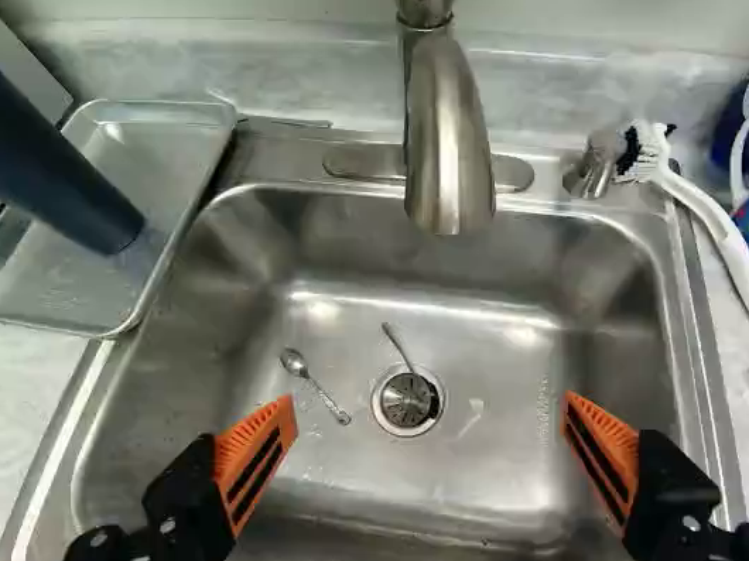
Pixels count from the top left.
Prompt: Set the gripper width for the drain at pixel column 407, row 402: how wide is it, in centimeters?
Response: 11.0 cm.

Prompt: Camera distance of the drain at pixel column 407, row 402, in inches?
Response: 21.1 in.

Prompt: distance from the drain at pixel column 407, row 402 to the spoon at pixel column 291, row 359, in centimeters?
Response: 19.8 cm.

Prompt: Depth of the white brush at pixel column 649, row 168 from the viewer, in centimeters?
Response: 38.3 cm.

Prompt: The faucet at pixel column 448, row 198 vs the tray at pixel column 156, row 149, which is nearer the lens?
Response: The faucet.

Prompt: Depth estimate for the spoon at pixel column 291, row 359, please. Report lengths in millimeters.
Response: 541 mm.

